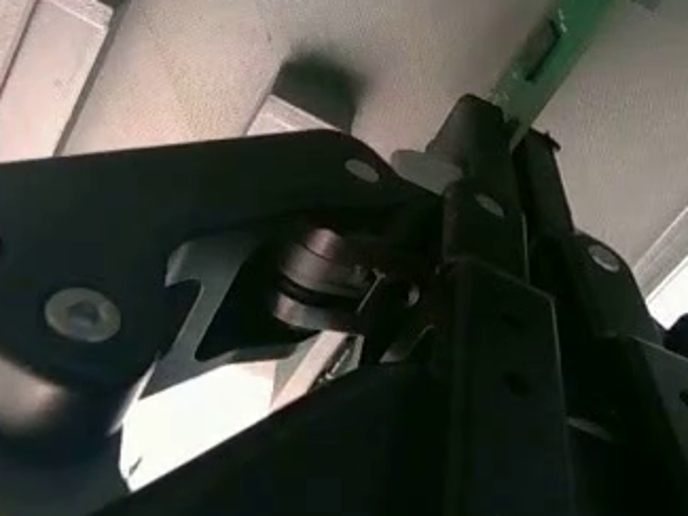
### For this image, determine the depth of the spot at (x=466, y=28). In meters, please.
0.156 meters

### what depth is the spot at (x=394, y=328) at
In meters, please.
0.116 meters

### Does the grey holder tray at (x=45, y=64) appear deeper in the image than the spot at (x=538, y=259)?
yes

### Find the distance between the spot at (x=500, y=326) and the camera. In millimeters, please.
92 millimeters

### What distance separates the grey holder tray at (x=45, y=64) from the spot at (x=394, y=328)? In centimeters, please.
8.6 centimeters

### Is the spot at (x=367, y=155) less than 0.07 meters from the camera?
no

